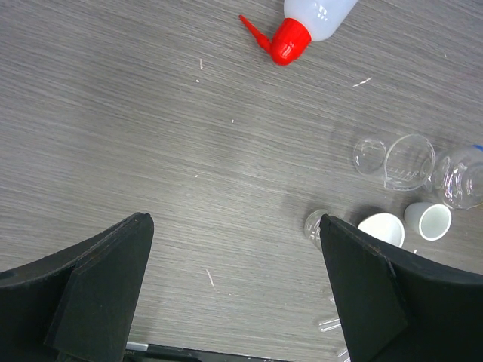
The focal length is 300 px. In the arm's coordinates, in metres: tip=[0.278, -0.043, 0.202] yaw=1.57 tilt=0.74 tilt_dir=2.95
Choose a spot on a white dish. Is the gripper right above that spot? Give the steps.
White dish: at (385, 226)
Spot straight below the gripper: (208, 172)
Gap right in the picture ≈ 0.215 m
Gap up in the picture ≈ -0.071 m
Picture right, in the arm's axes = (cos(yaw), sin(yaw)) = (cos(1.57), sin(1.57)) = (0.001, 1.000)
Picture up, in the arm's axes = (-sin(yaw), cos(yaw)) = (-1.000, 0.001)
Move = gap right * picture right + gap up * picture up = 0.215 * (0.001, 1.000) + (-0.071) * (-1.000, 0.001) = (0.071, 0.215) m
Target = tip + move = (0.278, -0.043) + (0.071, 0.215) = (0.349, 0.172) m
Length of the move = sqrt(0.071^2 + 0.215^2) = 0.226 m
Lined up (within 0.02 m)? 0.226 >= 0.02, so no
